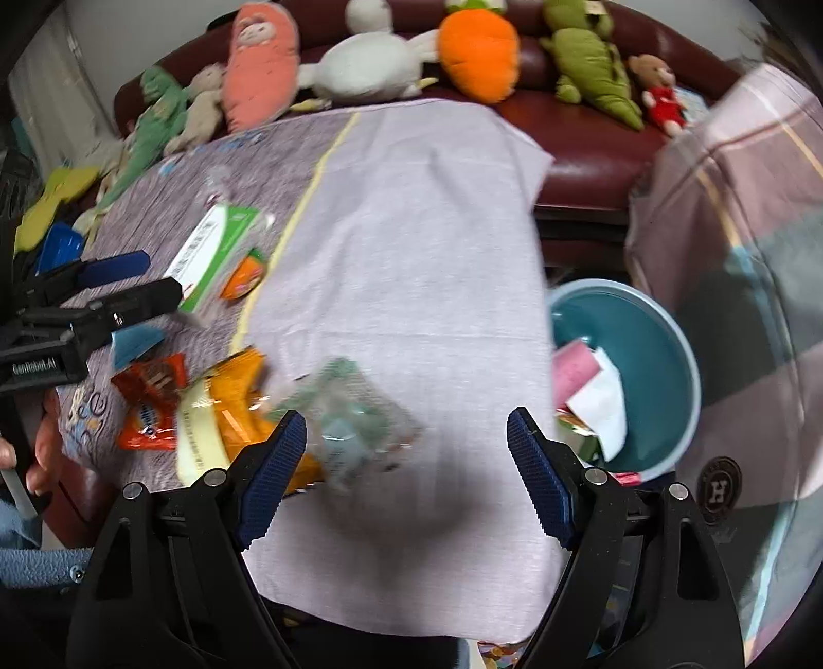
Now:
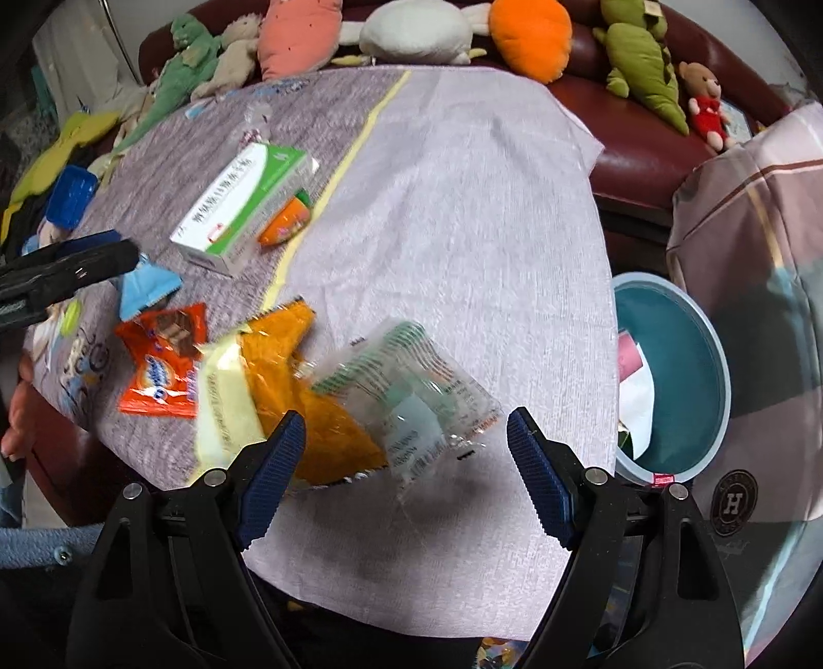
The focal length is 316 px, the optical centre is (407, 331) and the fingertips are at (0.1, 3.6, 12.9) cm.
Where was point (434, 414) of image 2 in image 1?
[357, 434]
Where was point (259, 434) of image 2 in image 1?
[224, 457]
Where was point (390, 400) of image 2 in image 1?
[323, 424]
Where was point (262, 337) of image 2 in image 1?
[223, 379]
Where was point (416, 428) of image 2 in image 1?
[343, 446]
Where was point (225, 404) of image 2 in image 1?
[198, 436]
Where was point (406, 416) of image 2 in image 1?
[334, 436]
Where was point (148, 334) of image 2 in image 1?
[138, 382]
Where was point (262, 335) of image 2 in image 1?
[223, 378]
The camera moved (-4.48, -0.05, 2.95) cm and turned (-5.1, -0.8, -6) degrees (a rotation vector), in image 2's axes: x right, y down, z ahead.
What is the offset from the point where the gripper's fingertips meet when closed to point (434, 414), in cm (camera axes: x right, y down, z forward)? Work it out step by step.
Same point in image 1: (357, 434)
Lens distortion: small
Corrected for the turn = (357, 434) rotated by (5.1, 0.8, 6) degrees = (354, 398)
Shift in x = 354 − 434 = -80 px
Pixels from centre = 354 − 407 = -53 px
Depth = (focal length × move right − pixels from centre × move ahead) / shift = (316 × (-4.48) − (-53) × 2.95) / (-80) = (-1415.68 − (-156.35)) / (-80) = -1259.33 / (-80) = 15.7 cm
Right of the camera ≈ 1.3 cm
Down from the camera ≈ 4.3 cm
From the fingertips = (right, down, depth) − fingertips = (1.3, 4.3, 15.7) − (0.1, 3.6, 12.9) = (1.2, 0.7, 2.8) cm
Between the fingers? no
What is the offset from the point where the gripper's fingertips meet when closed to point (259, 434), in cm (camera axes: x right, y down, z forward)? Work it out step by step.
Same point in image 1: (224, 457)
Lens distortion: too large to triangulate
Depth ≈ 13.4 cm
Right of the camera ≈ -7.1 cm
Down from the camera ≈ 4.9 cm
From the fingertips = (right, down, depth) − fingertips = (-7.1, 4.9, 13.4) − (0.1, 3.6, 12.9) = (-7.2, 1.3, 0.5) cm
Between the fingers? no
